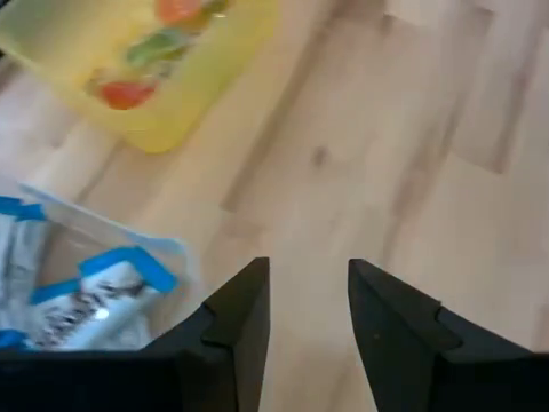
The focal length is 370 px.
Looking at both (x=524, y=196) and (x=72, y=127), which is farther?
(x=72, y=127)

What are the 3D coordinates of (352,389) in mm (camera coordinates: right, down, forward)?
(46, 109, 218)

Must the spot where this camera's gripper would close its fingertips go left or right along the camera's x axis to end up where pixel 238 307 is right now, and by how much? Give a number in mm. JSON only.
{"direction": "left", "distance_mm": 18}

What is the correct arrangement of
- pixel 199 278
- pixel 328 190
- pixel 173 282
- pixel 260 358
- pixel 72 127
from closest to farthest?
pixel 260 358, pixel 173 282, pixel 199 278, pixel 328 190, pixel 72 127

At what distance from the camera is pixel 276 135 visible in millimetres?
279

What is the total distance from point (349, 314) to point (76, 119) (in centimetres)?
24.8

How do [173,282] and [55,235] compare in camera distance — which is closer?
[173,282]

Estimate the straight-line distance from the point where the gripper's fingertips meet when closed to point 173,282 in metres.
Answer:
0.13

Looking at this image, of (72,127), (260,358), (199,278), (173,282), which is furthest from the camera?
(72,127)

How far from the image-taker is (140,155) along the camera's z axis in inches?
10.78

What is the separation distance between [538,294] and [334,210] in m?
0.14

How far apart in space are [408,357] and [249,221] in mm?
192

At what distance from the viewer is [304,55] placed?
1.002ft

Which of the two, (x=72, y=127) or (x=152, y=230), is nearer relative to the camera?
(x=152, y=230)

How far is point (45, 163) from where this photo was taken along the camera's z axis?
0.27m

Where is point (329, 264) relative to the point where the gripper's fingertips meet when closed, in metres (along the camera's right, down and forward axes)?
(0.026, 0.019, 0.135)

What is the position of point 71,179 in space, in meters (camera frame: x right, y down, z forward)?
(-0.147, -0.019, 0.267)

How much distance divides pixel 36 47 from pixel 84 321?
196mm

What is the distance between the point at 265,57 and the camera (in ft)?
1.00

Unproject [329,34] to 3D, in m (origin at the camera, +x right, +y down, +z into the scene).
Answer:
(0.047, -0.144, 0.313)

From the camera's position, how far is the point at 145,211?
25.8cm

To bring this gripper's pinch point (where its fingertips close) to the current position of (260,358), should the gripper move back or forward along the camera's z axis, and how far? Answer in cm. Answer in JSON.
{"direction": "back", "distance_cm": 2.7}

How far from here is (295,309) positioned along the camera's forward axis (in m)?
0.23

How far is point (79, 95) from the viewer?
219mm

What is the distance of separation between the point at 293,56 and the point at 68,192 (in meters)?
0.20

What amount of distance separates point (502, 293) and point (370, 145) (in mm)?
133

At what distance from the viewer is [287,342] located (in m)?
0.23
